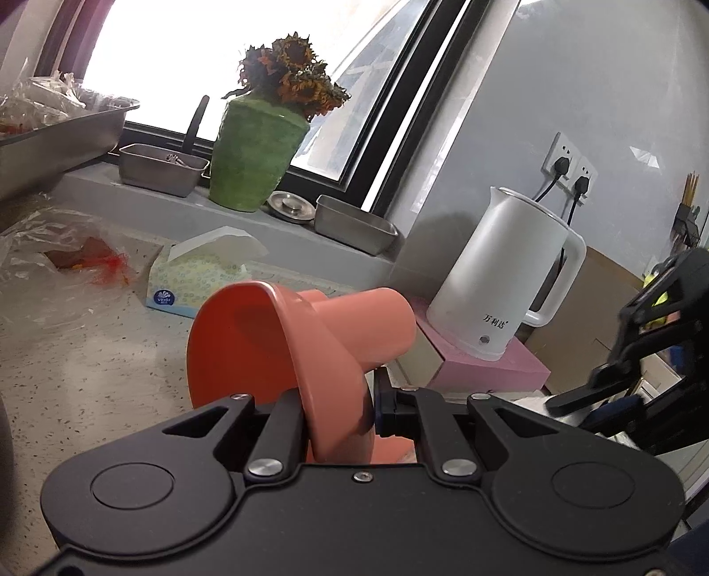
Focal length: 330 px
Say how far the speckled worktop at <89, 381> is from the pink box at <487, 368>. In m, please. Round it. -> ~0.45 m
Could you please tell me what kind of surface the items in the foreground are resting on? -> A pale, speckled countertop
I want to know how far the surface at <161, 439> is from the camera. In m, please. Round it. -> ~0.06 m
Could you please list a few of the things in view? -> Kettle, vase of flowers, tissue pack, metal trays, funnel-like object
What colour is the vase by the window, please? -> Green
Tell me the distance between the surface at <486, 187> and the surface at <440, 448>. In m, please. Round it. -> ~0.50 m
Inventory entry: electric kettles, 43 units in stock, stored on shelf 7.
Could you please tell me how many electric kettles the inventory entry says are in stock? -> 43 units
